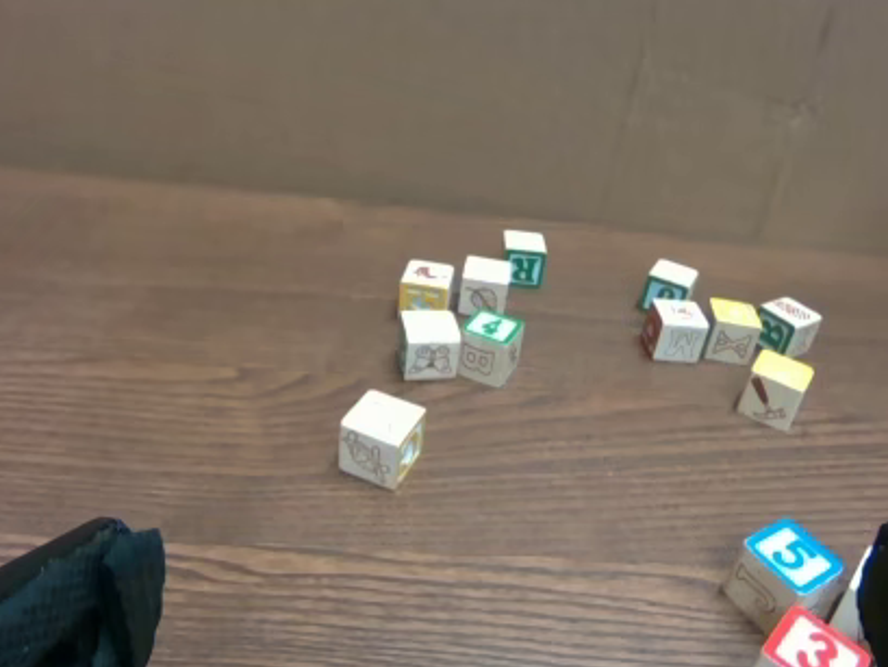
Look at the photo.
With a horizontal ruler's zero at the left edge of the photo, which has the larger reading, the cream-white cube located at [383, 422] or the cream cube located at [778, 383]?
The cream cube.

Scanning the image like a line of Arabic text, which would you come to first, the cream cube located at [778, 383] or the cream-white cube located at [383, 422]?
The cream cube.

